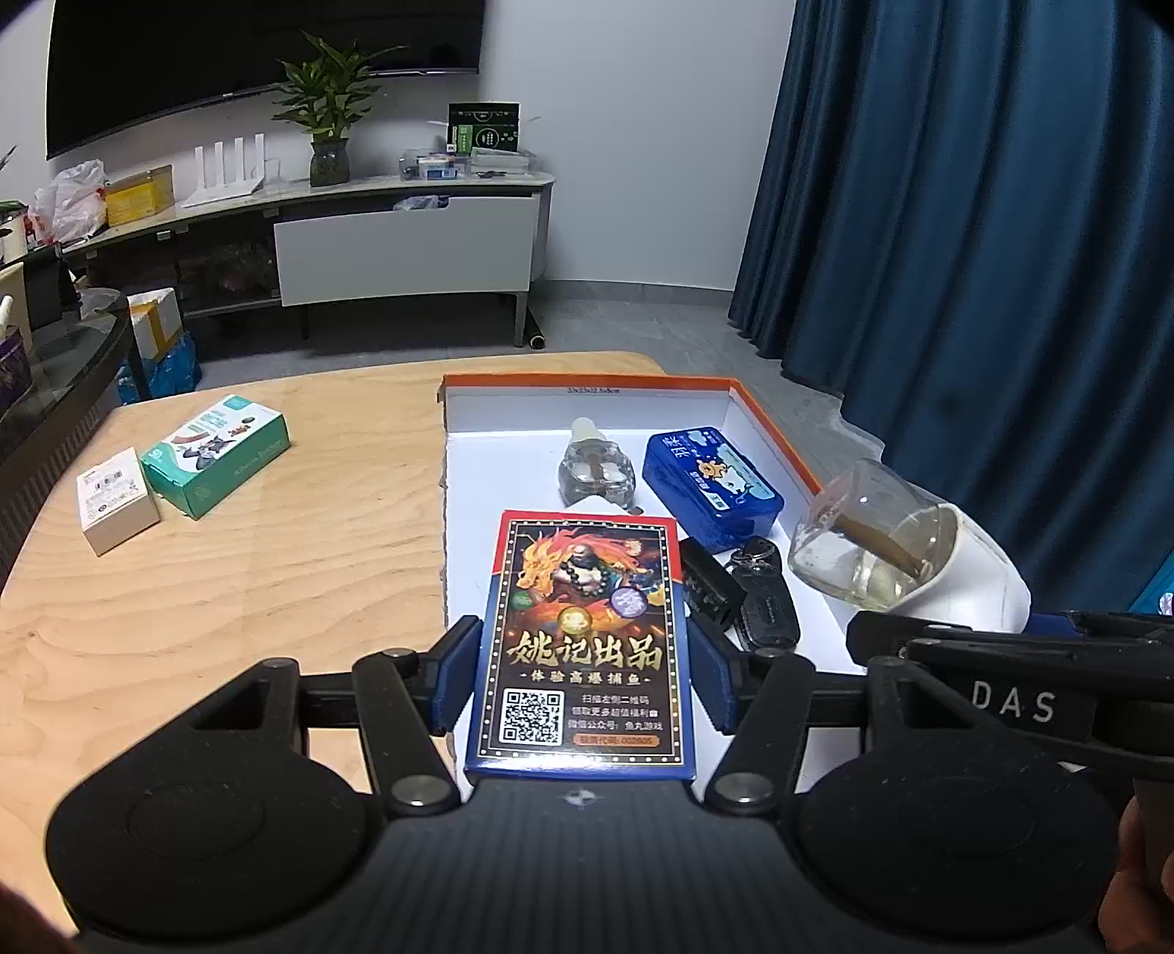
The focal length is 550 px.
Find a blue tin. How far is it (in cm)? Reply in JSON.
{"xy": [710, 486], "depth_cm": 32.9}
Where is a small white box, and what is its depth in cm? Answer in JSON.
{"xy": [118, 497], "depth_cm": 26.9}
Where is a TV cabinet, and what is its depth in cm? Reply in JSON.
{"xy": [366, 234], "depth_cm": 102.7}
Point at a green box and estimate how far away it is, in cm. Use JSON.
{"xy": [215, 451], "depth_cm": 30.9}
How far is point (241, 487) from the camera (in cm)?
33.2
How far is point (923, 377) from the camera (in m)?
1.02
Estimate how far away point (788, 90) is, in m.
1.17
